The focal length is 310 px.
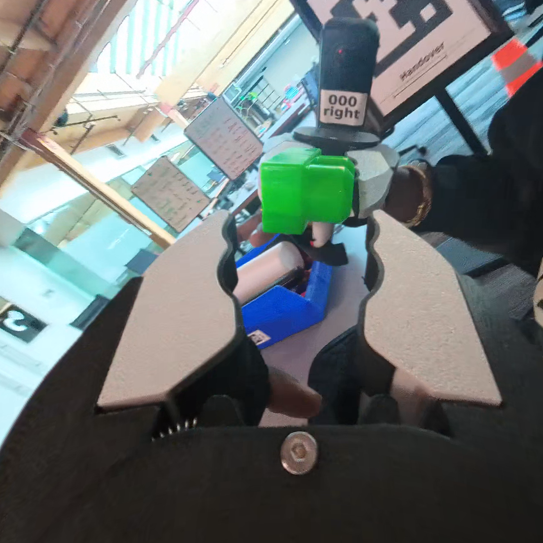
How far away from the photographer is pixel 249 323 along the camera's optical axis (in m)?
0.541

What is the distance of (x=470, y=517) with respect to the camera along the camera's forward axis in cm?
4.4

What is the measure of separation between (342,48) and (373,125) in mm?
363

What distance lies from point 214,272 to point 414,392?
0.195 feet

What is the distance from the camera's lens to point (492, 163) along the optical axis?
0.300 meters

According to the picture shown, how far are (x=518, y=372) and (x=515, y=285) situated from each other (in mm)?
1259

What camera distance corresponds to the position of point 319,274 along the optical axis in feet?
1.705

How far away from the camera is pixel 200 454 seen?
0.054 m

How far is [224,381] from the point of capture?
2.96 inches

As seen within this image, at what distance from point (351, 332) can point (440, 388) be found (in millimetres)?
347

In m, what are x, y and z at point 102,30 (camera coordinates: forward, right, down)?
(3.567, -1.934, -2.811)

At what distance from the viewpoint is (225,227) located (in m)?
0.113

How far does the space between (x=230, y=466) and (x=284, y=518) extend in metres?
0.010

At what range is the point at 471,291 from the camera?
81mm

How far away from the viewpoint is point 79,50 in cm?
371.2

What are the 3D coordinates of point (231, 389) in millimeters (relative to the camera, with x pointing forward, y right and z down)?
(79, -9, 27)

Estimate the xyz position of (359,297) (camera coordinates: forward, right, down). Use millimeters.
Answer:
(466, 135, 35)

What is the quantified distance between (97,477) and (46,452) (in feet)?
0.037
